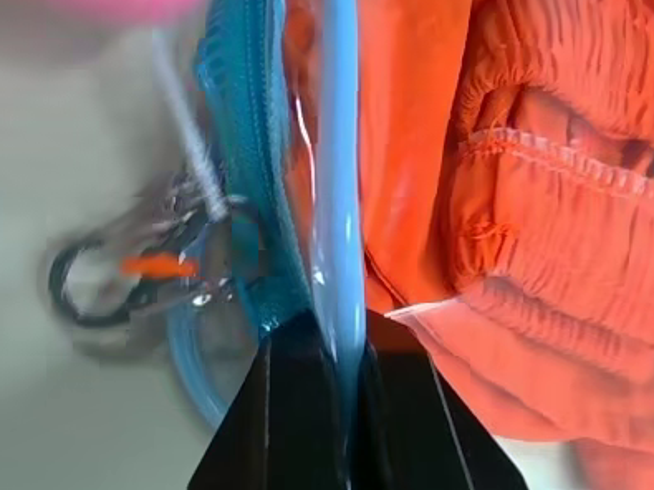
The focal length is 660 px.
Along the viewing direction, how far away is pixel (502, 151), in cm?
11.6 cm
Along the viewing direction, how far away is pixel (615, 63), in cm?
12.6 cm
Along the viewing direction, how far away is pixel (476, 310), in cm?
11.8 cm
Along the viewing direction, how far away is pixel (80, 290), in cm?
11.8 cm
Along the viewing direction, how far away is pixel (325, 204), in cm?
8.7 cm
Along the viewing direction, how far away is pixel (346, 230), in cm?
8.5 cm
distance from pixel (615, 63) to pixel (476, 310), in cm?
5.4 cm
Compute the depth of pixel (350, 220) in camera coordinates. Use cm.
8.6 cm
